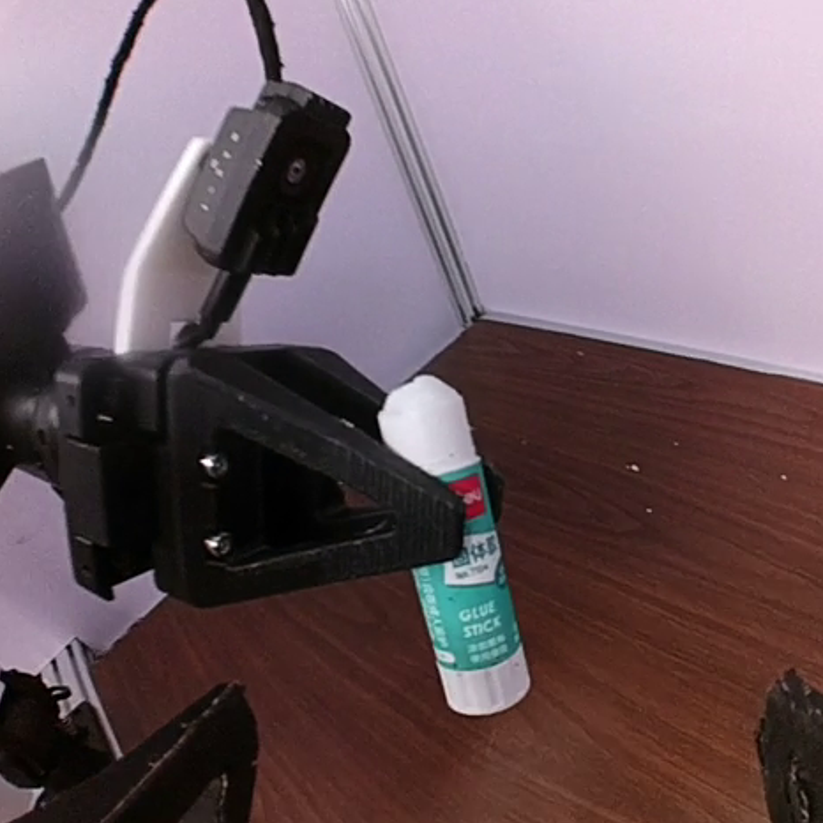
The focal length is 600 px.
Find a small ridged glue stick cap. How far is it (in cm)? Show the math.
Position in the image: (422, 419)
Edge pixels: (412, 380), (438, 473)
Apparent span = sqrt((438 - 412)**2 + (473 - 380)**2) = 97 px
Physical span ~ 2.3 cm
Distance from the camera = focal length * physical span / apparent span = 600 * 2.3 / 97 = 14.2 cm
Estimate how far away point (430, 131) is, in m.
0.740
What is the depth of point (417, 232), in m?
0.829
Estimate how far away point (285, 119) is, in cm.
13.7
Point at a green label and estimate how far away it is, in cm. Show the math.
Position in the image: (465, 594)
Edge pixels: (415, 581), (503, 562)
Apparent span = sqrt((503 - 415)**2 + (581 - 562)**2) = 90 px
Physical span ~ 2.3 cm
Distance from the camera = focal length * physical span / apparent span = 600 * 2.3 / 90 = 15.3 cm
